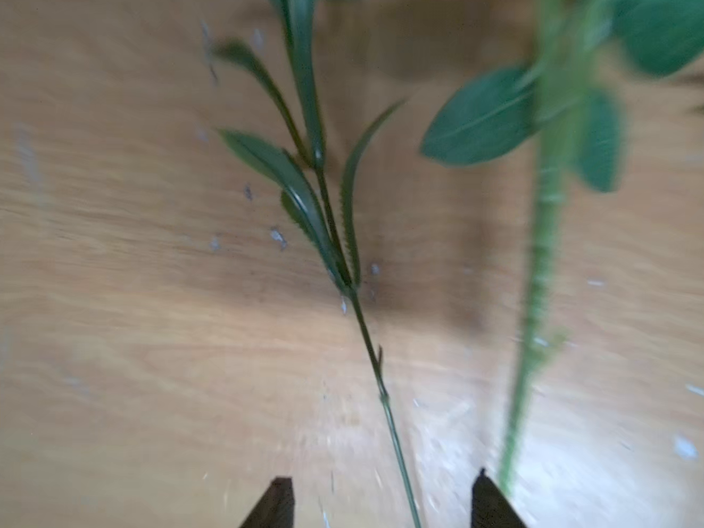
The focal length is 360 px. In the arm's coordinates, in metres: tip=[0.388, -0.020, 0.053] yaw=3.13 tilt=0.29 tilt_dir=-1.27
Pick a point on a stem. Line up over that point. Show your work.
Stem: pixel (374, 359)
Where the gripper would land: (384, 405)
Error right in the image ≈ -0.004 m
Error up in the image ≈ 0.018 m
Image right, in the arm's axes = (cos(yaw), sin(yaw)) = (cos(3.13), sin(3.13)) = (-1.000, 0.012)
Image up, in the arm's axes = (-sin(yaw), cos(yaw)) = (-0.012, -1.000)
Move = error right * image right + error up * image up = -0.004 * (-1.000, 0.012) + 0.018 * (-0.012, -1.000) = (0.004, -0.018) m
Target = tip + move = (0.388, -0.020) + (0.004, -0.018) = (0.392, -0.038) m
Distance to move = sqrt(0.004^2 + (-0.018)^2) = 0.018 m
Already lined up (within 0.02 m)? 0.018 < 0.02, so yes
